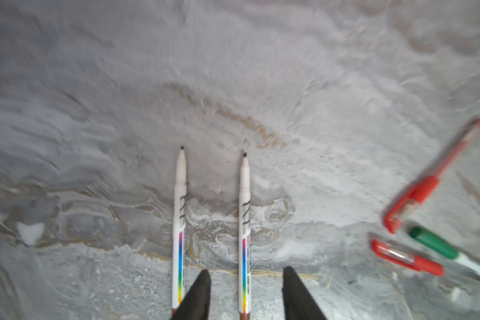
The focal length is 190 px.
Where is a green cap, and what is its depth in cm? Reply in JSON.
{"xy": [420, 233], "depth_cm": 16.9}
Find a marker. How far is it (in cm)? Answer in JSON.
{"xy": [180, 188], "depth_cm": 16.0}
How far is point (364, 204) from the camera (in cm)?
17.8
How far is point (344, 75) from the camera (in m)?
0.188
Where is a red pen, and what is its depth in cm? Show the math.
Position in the image: (389, 252)
Edge pixels: (372, 245), (443, 274)
Size in the image = sqrt((443 - 372)^2 + (274 - 245)^2) = 77 px
Real size ≈ 6.9 cm
Depth = focal length * real size / size in the image = 190 * 6.9 / 77 = 17.0 cm
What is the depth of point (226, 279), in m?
0.164
